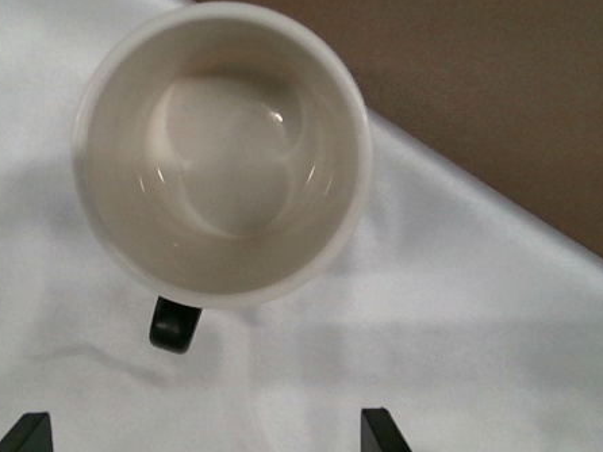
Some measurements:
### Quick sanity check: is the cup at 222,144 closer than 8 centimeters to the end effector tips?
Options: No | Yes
No

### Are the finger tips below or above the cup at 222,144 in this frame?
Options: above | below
below

